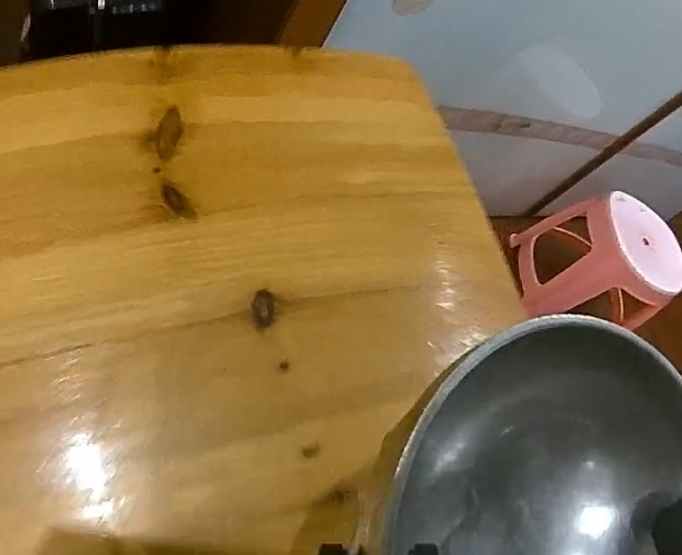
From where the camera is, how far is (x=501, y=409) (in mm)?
133

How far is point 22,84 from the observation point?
0.799 ft

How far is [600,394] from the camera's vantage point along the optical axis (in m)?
0.138

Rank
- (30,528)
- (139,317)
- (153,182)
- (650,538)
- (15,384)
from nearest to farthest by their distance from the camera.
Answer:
(650,538), (30,528), (15,384), (139,317), (153,182)

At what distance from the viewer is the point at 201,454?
19.7 cm

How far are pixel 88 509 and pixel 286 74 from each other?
0.246 metres

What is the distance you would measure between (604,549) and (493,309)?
0.162 m

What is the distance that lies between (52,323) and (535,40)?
0.745m

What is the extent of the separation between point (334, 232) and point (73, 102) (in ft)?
0.490

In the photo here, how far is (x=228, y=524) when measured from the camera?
0.188m

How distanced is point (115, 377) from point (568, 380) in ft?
0.524

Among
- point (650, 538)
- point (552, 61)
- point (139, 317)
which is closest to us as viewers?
point (650, 538)

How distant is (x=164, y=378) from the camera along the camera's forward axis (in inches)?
8.08

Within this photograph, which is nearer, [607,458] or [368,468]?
[607,458]

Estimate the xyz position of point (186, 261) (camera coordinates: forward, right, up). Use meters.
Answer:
(0.231, -0.065, 0.009)

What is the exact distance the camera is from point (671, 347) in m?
1.429

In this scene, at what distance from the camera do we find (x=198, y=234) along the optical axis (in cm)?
23.9

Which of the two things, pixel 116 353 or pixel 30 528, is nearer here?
pixel 30 528

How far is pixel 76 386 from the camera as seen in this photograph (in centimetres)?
19.1

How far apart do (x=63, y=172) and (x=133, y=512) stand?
0.153 meters

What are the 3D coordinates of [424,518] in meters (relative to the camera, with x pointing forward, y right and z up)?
(0.119, 0.019, -0.056)

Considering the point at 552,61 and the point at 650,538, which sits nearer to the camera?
the point at 650,538

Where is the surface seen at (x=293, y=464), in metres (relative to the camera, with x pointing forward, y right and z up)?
(0.208, -0.019, -0.073)
